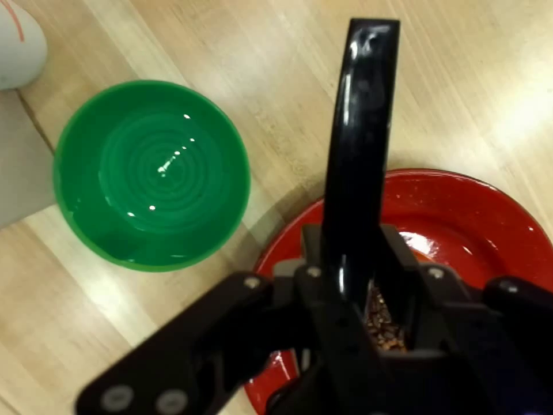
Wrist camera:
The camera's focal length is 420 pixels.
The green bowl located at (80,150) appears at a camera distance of 10.6 inches.
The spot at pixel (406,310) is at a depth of 5.4 inches.
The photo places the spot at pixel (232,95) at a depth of 12.0 inches.
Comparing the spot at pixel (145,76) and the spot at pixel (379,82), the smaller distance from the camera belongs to the spot at pixel (379,82).
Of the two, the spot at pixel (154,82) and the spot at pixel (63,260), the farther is the spot at pixel (63,260).
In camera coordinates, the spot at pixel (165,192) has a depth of 11.9 inches.
